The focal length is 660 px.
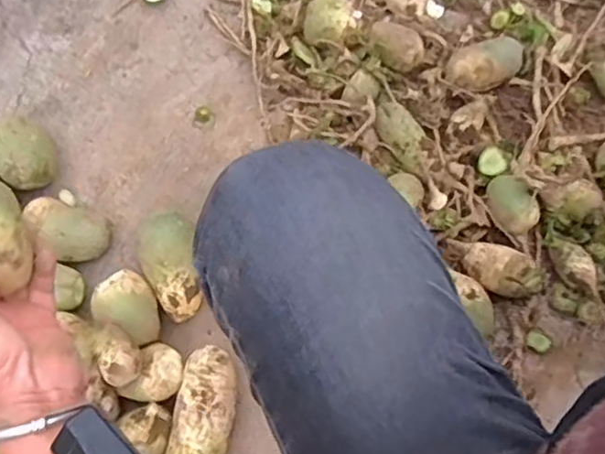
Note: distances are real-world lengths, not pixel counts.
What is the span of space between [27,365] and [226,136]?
49.7cm

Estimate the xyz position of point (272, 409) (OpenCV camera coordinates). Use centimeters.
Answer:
(-1.9, 10.8, 38.1)

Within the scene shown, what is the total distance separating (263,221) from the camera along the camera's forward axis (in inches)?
13.84

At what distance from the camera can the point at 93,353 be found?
25.60 inches

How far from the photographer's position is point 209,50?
0.841 metres

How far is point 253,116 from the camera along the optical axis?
82.5cm

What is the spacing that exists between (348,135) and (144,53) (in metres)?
0.284

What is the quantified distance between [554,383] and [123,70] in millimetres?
641

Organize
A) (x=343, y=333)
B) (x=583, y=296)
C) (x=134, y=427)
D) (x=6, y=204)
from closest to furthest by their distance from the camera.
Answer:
(x=343, y=333) → (x=6, y=204) → (x=134, y=427) → (x=583, y=296)

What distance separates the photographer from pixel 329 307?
0.349m

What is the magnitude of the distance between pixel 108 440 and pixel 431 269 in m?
0.207

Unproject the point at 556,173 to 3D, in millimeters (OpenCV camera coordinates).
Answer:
(294, -61, 799)

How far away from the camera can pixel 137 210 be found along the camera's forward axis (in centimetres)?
79.4

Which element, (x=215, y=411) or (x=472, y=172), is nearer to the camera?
(x=215, y=411)

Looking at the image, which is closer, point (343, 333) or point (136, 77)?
point (343, 333)

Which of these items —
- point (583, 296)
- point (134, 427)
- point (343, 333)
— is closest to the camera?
point (343, 333)

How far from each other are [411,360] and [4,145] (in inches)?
22.51

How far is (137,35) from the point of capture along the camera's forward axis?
2.770 ft

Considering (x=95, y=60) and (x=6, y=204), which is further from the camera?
(x=95, y=60)

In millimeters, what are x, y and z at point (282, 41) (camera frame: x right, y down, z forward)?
(-28, -228, 824)

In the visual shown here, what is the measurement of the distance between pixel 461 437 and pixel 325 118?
498 mm

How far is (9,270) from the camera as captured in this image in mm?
388

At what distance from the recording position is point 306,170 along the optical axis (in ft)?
1.184
